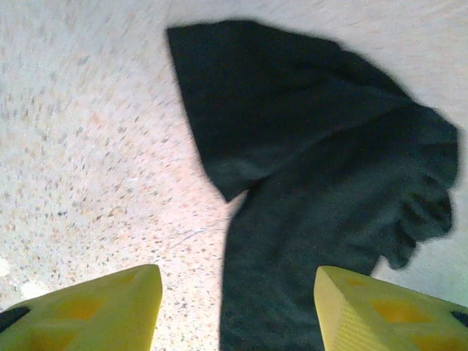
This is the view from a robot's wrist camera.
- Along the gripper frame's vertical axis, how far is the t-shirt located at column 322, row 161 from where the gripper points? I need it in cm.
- Down: 2.6 cm
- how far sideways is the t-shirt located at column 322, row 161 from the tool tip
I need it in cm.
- Right: 7.0 cm
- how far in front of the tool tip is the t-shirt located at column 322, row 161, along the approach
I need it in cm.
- 15.2 cm
